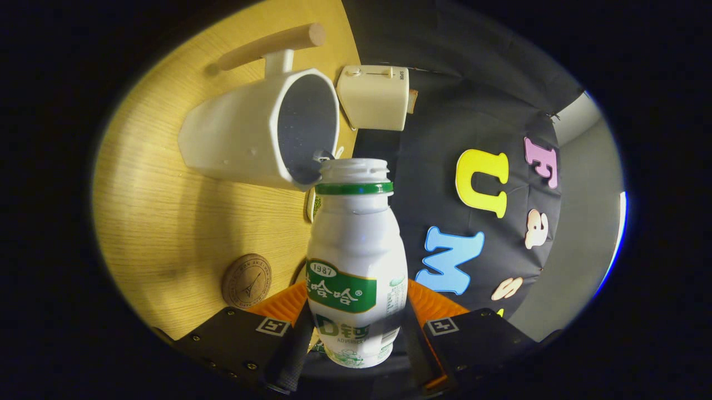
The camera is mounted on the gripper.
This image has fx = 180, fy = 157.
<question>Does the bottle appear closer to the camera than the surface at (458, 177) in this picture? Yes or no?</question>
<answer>yes</answer>
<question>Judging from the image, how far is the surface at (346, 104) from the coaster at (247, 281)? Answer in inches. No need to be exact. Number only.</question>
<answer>19</answer>
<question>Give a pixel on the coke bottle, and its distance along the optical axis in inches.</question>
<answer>not in this picture</answer>
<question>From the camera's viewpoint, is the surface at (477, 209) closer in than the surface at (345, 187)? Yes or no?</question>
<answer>no</answer>
